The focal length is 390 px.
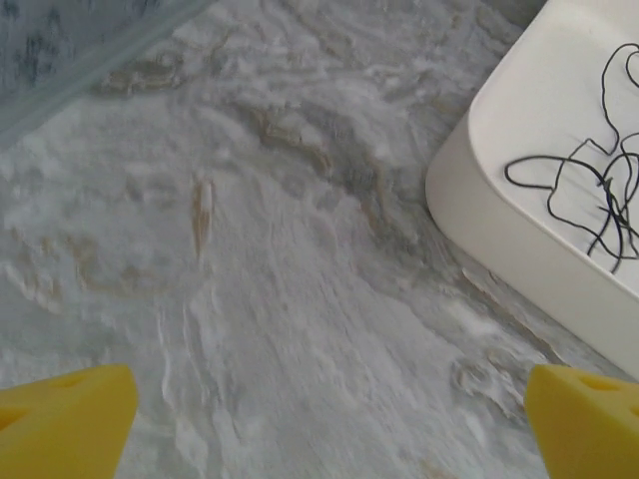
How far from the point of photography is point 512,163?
31.3 cm

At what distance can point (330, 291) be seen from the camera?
0.793ft

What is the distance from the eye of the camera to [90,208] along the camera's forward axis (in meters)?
0.228

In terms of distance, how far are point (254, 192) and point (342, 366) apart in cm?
12.2

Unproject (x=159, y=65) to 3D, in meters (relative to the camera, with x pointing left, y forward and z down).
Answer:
(0.118, 0.277, -0.125)

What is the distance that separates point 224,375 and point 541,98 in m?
0.354

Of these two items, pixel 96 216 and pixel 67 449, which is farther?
pixel 96 216

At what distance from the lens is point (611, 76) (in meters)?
0.392

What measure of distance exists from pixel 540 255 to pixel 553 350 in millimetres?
87

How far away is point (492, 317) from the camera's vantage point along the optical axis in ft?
0.855

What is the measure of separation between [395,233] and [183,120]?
0.536ft

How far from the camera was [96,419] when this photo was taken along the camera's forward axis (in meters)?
0.080

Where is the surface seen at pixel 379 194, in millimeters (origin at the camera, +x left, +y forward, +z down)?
(-39, 278, -33)

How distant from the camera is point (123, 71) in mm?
268

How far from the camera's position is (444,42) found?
358 mm

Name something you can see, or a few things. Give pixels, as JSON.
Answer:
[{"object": "black cable", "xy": [599, 191]}]

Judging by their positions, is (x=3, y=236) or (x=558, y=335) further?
(x=558, y=335)

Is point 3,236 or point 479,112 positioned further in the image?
point 479,112
